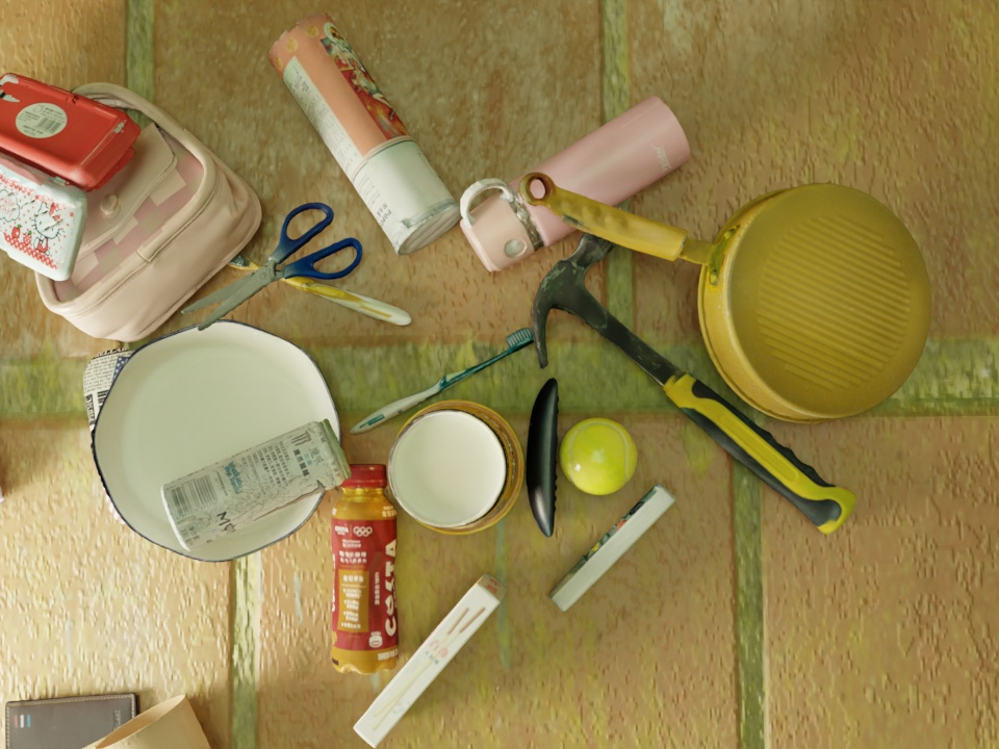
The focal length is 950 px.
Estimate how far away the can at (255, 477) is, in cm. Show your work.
Edge pixels: (169, 522), (341, 448)
Actual size parallel to the image plane ≈ 15.4 cm
Size in the image = √((341 - 169)² + (522 - 448)²) = 187 px
Distance from the camera = focal length × actual size / size in the image = 950 × 15.4 / 187 = 78.2 cm
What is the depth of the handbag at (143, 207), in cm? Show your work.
Edge pixels: (74, 90), (251, 240)
Actual size parallel to the image plane ≈ 21.1 cm
Size in the image = √((251 - 74)² + (240 - 90)²) = 232 px
Distance from the camera = focal length × actual size / size in the image = 950 × 21.1 / 232 = 86.4 cm
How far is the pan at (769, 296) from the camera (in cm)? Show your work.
Edge pixels: (521, 198), (892, 211)
Actual size parallel to the image plane ≈ 30.3 cm
Size in the image = √((892 - 521)² + (211 - 198)²) = 371 px
Distance from the camera = focal length × actual size / size in the image = 950 × 30.3 / 371 = 77.6 cm
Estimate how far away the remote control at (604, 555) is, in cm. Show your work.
Edge pixels: (668, 490), (554, 604)
Actual size parallel to the image plane ≈ 13.6 cm
Size in the image = √((668 - 554)² + (604 - 490)²) = 161 px
Distance from the camera = focal length × actual size / size in the image = 950 × 13.6 / 161 = 80.2 cm
